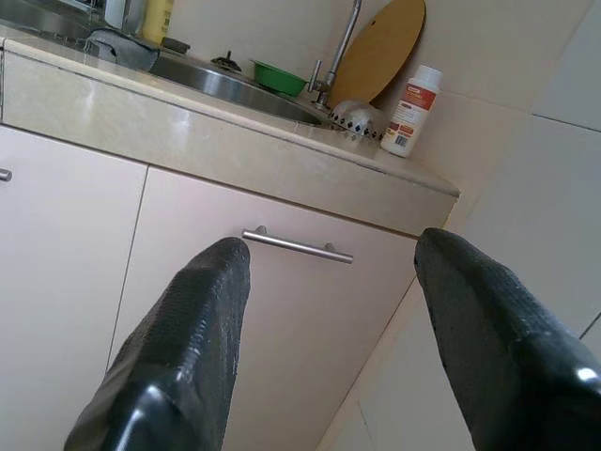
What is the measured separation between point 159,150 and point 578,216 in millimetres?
441

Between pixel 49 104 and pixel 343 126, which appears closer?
pixel 49 104

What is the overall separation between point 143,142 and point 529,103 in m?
0.46

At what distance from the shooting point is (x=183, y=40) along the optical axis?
89.5cm

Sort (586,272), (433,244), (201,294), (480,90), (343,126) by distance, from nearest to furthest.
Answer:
(201,294) → (433,244) → (586,272) → (480,90) → (343,126)

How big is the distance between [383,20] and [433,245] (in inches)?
35.15

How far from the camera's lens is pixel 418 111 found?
23.51 inches

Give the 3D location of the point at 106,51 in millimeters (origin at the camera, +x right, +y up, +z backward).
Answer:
(-308, 264, -600)

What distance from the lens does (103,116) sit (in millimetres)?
404

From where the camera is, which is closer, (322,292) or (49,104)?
(49,104)

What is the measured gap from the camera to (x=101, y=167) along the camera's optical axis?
1.409 ft

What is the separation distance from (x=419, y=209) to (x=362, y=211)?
8.4 centimetres

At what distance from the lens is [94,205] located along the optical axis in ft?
1.47

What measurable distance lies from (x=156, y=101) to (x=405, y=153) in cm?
39.0

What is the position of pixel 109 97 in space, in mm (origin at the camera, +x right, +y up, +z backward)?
(-200, 127, -395)

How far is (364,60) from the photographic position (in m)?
0.85

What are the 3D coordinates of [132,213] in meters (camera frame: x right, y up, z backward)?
(-0.205, 0.007, -0.462)

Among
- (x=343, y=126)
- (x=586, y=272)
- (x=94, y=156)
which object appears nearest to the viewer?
(x=586, y=272)

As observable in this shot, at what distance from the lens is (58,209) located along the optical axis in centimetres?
44.4

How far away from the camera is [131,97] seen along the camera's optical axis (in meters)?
0.40

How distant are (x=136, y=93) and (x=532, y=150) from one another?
1.471ft

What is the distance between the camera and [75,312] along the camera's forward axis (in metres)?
0.51

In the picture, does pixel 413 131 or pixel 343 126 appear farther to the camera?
pixel 343 126
